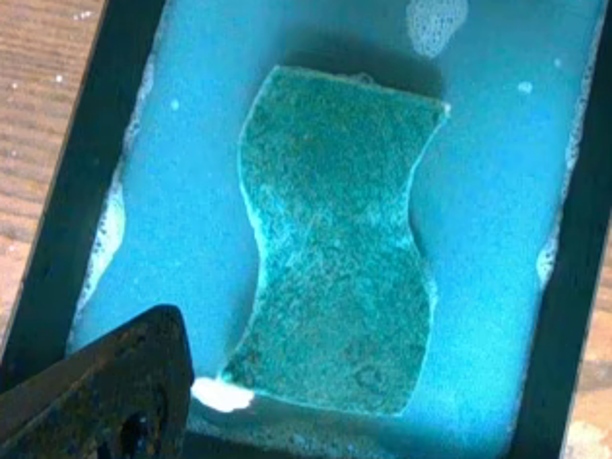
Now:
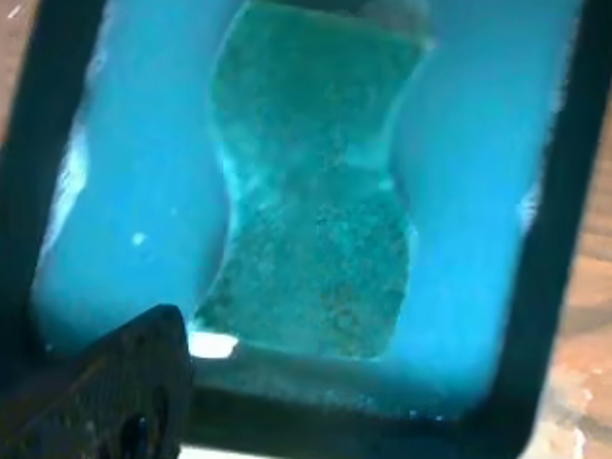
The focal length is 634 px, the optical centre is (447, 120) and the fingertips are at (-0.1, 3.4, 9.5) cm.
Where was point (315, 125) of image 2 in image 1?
[338, 185]
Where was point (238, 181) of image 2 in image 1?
[265, 239]
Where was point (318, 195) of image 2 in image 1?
[341, 252]
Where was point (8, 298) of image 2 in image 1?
[47, 346]
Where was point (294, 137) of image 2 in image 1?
[319, 196]
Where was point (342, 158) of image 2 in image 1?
[364, 217]
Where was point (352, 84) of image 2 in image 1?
[373, 145]
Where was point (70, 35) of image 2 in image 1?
[113, 100]
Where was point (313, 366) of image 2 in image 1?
[337, 421]
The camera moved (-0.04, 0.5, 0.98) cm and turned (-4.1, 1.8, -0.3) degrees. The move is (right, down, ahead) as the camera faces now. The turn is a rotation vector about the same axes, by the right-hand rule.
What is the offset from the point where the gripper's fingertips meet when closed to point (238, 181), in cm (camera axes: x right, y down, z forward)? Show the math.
In image 1: (265, 239)
Lens distortion: small, but the shift is too small to rely on once the turn is undone
Depth by eye ≈ 22.7 cm
Right of the camera = (x - centre x) * depth / focal length = (238 - 447) * 22.7 / 634 = -7.5 cm
Down from the camera = (y - centre y) * depth / focal length = (181 - 120) * 22.7 / 634 = 2.2 cm
From the fingertips = (right, down, depth) - fingertips = (-7.5, 2.2, 22.7) - (-0.1, 3.4, 9.5) = (-7.4, -1.2, 13.2) cm
Between the fingers? no
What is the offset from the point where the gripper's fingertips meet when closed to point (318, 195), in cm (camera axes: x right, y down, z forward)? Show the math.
In image 1: (341, 252)
Lens distortion: small
With the camera's turn undone = (341, 252) rotated by (4.1, -1.8, 0.3) degrees = (321, 205)
Disparity in y = 205 - 195 = 10 px
Pixels from centre = 205 - 120 = 85 px
Depth = (focal length * move down - pixels from centre * move ahead) / disparity = (634 * 0.5 - 85 * 0.98) / 10 = (317 - 83.3) / 10 = 233.7 / 10 = 23.4 cm
Right of the camera = (x - centre x) * depth / focal length = (318 - 447) * 23.4 / 634 = -4.8 cm
Down from the camera = (y - centre y) * depth / focal length = (195 - 120) * 23.4 / 634 = 2.8 cm
From the fingertips = (right, down, depth) - fingertips = (-4.8, 2.8, 23.4) - (-0.1, 3.4, 9.5) = (-4.7, -0.6, 13.9) cm
Between the fingers? no
